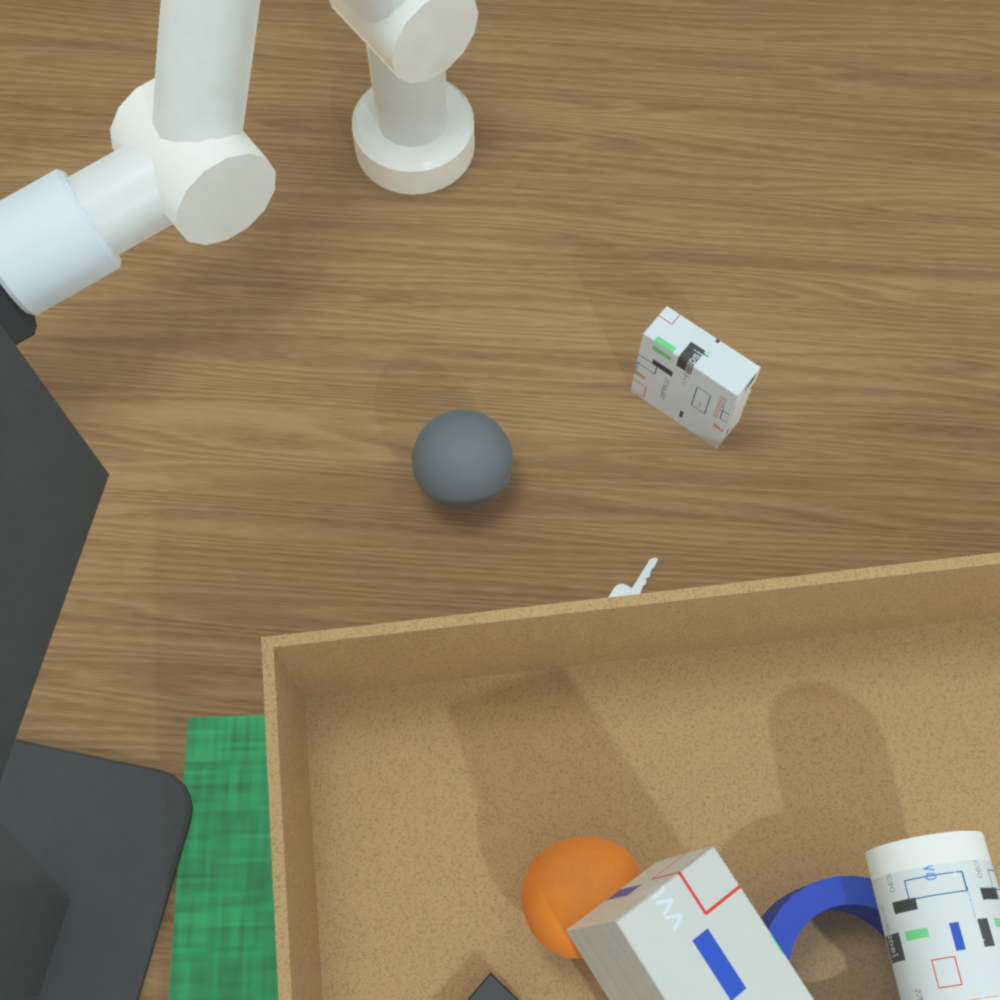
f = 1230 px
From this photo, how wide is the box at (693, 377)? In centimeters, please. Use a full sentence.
The physical width of the box at (693, 377) comes out to 7.9 centimeters.

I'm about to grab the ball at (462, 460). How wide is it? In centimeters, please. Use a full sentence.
A gripper closing on the ball at (462, 460) needs an opening of about 6.5 centimeters.

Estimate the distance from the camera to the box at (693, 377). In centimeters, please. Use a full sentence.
The camera sees the box at (693, 377) at a depth of 79.3 centimeters.

